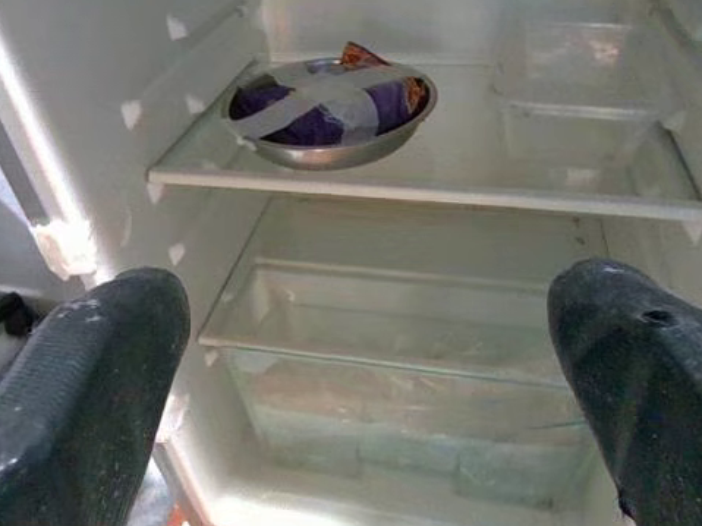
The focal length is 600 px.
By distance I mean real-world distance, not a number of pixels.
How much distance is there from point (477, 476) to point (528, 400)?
0.16 m

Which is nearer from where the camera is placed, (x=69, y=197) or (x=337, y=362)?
(x=69, y=197)

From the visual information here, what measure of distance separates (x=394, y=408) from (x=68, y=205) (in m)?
0.35

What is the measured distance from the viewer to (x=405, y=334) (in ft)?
2.08

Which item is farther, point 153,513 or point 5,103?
point 153,513

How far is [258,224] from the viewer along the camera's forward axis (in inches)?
26.66

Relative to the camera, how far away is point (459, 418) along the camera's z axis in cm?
58.2

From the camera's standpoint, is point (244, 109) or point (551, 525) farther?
point (551, 525)

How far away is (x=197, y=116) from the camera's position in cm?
51.7

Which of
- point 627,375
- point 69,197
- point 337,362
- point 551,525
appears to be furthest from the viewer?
point 551,525

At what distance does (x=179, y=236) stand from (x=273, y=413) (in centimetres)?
23.9

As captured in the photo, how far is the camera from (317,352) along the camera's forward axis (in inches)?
21.81

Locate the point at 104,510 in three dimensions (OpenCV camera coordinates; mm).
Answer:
(-30, 30, 73)

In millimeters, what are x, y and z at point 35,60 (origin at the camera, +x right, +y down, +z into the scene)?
(-182, -117, 341)

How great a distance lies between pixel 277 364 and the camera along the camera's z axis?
58.2cm

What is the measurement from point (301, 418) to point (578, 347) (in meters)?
0.58

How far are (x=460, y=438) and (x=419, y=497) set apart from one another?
0.376 feet

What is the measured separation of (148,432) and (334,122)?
0.38 meters

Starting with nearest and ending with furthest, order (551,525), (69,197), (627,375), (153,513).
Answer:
(627,375) → (69,197) → (551,525) → (153,513)

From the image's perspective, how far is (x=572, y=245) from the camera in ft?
2.12

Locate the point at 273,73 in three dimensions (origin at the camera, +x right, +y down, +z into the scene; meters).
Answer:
(-0.068, -0.162, 0.514)

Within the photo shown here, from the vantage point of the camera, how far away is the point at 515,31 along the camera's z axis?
1.683 feet

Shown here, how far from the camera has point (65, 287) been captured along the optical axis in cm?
42.6
